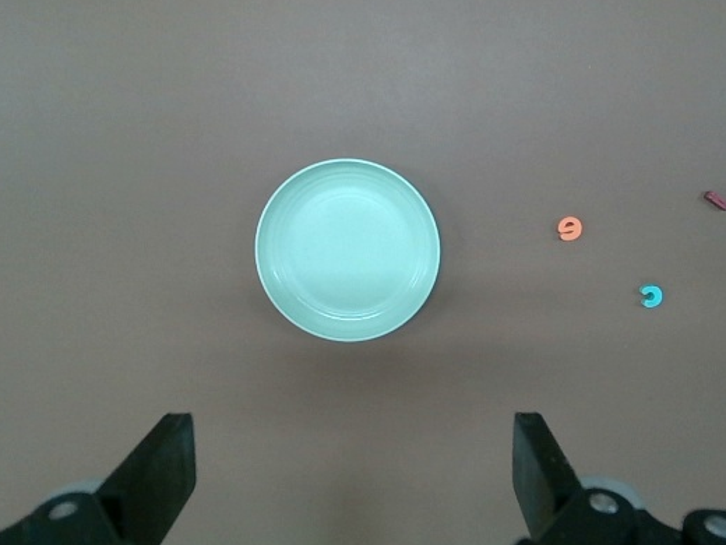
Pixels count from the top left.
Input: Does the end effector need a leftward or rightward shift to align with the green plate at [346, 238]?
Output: The lateral correction needed for the green plate at [346, 238] is to the left.
